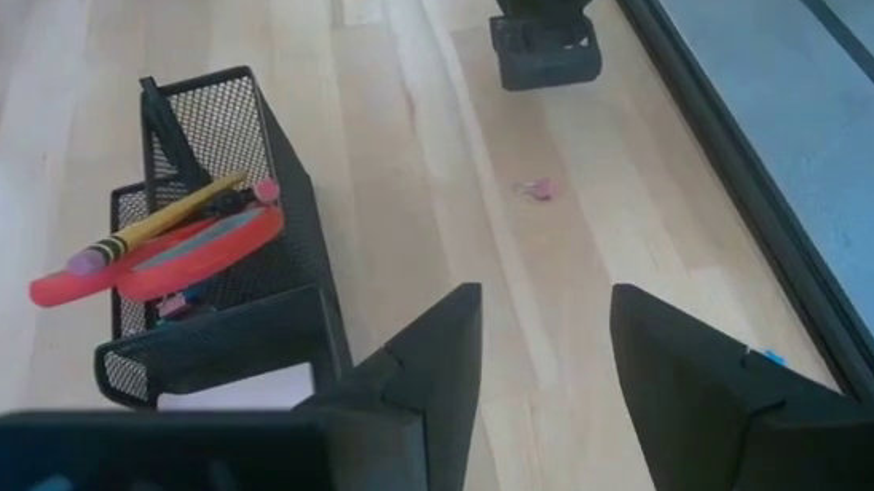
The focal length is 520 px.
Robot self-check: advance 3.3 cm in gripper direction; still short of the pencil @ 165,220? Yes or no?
yes
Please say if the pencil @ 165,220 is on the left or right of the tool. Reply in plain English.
The pencil @ 165,220 lies to the gripper's left.
